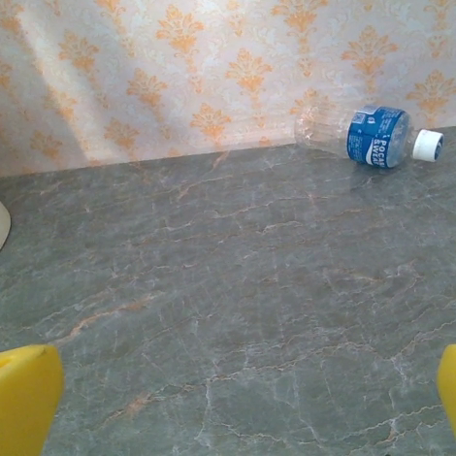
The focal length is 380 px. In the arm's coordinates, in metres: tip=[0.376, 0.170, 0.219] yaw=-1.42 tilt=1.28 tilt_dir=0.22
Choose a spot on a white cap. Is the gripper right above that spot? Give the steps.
White cap: pixel (429, 143)
Spot straight below the gripper: below the picture
Gap right in the picture ≈ 0.147 m
Gap up in the picture ≈ 0.284 m
Picture right, in the arm's axes = (cos(yaw), sin(yaw)) = (cos(-1.42), sin(-1.42)) = (0.150, -0.989)
Picture up, in the arm's axes = (-sin(yaw), cos(yaw)) = (0.989, 0.150)
Move = gap right · picture right + gap up · picture up = 0.147 · (0.150, -0.989) + 0.284 · (0.989, 0.150) = (0.303, -0.103) m
New position = tip + move = (0.376, 0.170) + (0.303, -0.103) = (0.679, 0.067) m
Length of the move = √(0.303² + (-0.103)²) = 0.320 m
Lined up (within 0.02 m)? 0.320 ≥ 0.02, so no
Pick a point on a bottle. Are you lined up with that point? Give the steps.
Bottle: pixel (374, 135)
Spot straight below the gripper: below the picture
Gap right in the picture ≈ 0.098 m
Gap up in the picture ≈ 0.302 m
Picture right, in the arm's axes = (cos(yaw), sin(yaw)) = (cos(-1.42), sin(-1.42)) = (0.150, -0.989)
Picture up, in the arm's axes = (-sin(yaw), cos(yaw)) = (0.989, 0.150)
Move = gap right · picture right + gap up · picture up = 0.098 · (0.150, -0.989) + 0.302 · (0.989, 0.150) = (0.313, -0.052) m
New position = tip + move = (0.376, 0.170) + (0.313, -0.052) = (0.689, 0.118) m
Length of the move = √(0.313² + (-0.052)²) = 0.317 m
Lined up (within 0.02 m)? 0.317 ≥ 0.02, so no
